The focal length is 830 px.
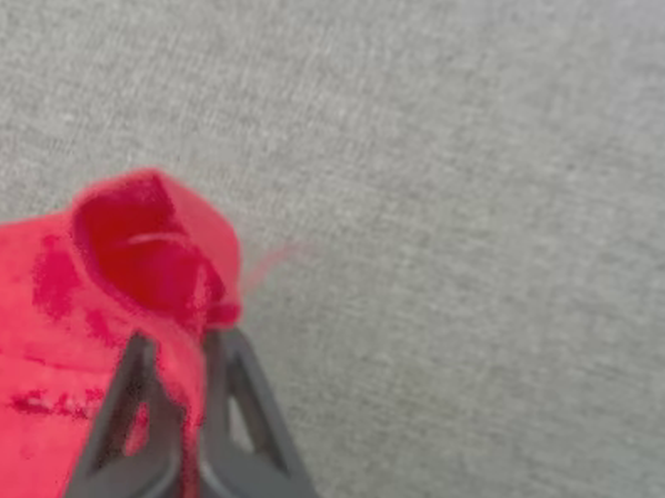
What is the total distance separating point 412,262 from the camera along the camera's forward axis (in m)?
0.179

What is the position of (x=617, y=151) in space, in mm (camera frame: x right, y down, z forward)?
(61, -21, 195)

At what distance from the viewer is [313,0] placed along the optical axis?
0.669 ft

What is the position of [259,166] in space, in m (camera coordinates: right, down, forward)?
(-0.016, -0.018, 0.184)

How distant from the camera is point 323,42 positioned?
0.199 meters

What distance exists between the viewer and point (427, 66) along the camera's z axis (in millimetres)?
199

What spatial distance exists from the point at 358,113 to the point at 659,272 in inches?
2.81

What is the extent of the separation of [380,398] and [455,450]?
0.057 feet

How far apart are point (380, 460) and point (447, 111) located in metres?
0.080

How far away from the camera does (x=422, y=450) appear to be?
6.47 inches

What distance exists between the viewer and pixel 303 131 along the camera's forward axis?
0.620ft

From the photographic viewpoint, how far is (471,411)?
16.8 centimetres

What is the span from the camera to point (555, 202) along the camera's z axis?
18.8cm

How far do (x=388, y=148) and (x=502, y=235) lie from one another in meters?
0.031

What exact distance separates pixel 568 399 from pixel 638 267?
0.033 m

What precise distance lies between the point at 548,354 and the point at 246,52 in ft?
0.312

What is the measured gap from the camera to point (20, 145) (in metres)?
0.180

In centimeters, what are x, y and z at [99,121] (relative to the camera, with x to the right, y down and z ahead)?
(-5.3, -3.0, 18.5)
